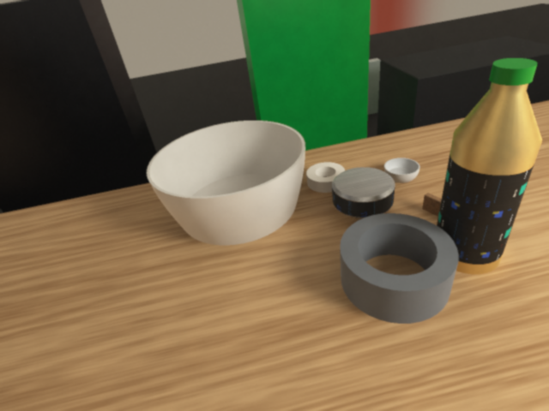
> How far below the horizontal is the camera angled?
36°
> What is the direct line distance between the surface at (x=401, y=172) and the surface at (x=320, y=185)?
13.1 centimeters
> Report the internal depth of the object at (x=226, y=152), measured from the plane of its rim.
8.6 centimeters
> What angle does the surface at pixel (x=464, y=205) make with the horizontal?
90°
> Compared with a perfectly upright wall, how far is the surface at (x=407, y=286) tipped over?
89°
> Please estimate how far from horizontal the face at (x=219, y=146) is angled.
78°
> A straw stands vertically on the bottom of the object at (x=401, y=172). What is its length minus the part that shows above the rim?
1.5 centimeters
